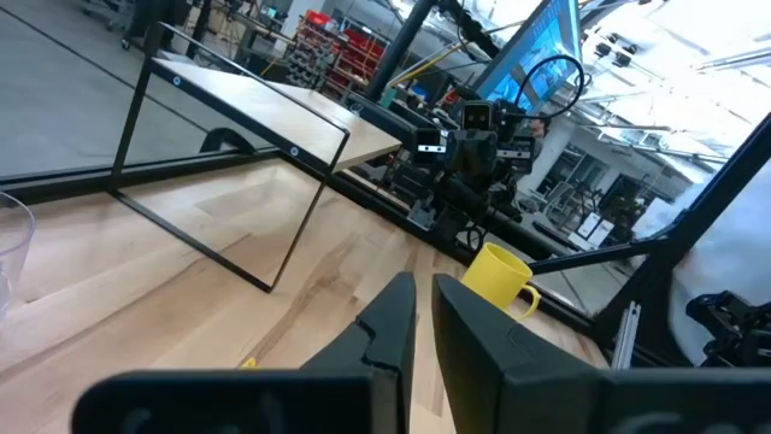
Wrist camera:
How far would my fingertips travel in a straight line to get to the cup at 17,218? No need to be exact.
About 34cm from the cup at 17,218.
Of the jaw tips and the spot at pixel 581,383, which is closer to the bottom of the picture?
The spot at pixel 581,383 is nearer the bottom of the picture than the jaw tips.
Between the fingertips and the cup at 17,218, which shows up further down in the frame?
The fingertips are further down in the frame.
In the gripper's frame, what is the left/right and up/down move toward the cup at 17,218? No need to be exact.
Shift 29cm left and 4cm down.
